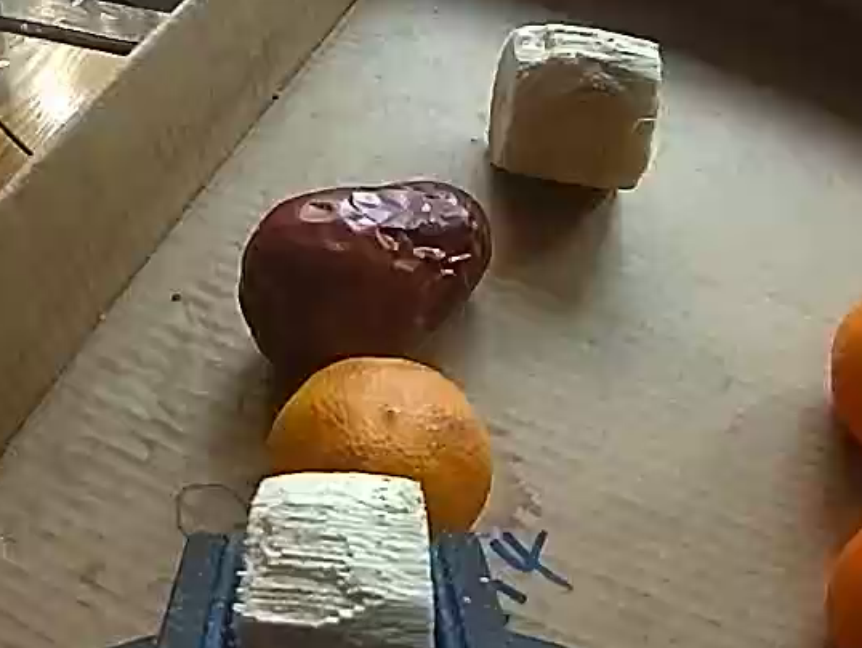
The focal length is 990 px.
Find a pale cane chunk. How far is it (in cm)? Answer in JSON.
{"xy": [572, 109], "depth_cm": 18.6}
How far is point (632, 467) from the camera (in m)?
0.167
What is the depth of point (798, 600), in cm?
15.1
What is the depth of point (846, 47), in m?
0.251
